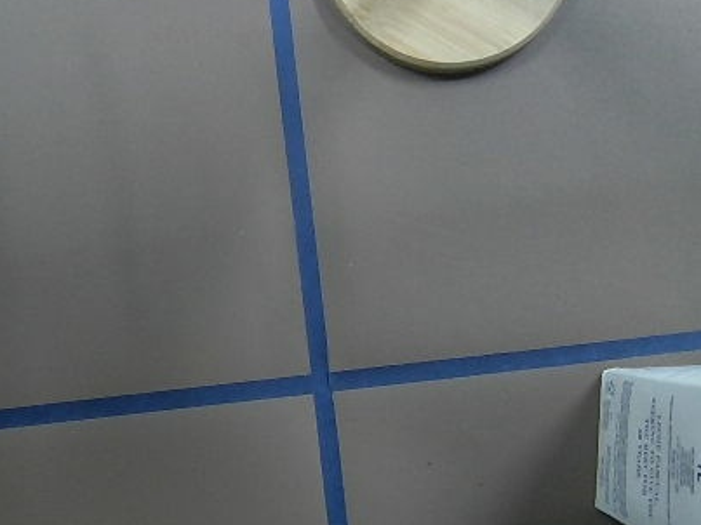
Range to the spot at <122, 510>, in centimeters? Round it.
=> 39 centimeters
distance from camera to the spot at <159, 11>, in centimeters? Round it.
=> 41 centimeters
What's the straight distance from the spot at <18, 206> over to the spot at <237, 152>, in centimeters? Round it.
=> 11 centimeters
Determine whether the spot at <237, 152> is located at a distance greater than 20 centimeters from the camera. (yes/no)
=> yes
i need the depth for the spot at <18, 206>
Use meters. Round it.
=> 0.39 meters
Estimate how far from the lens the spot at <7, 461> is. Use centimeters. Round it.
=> 38 centimeters
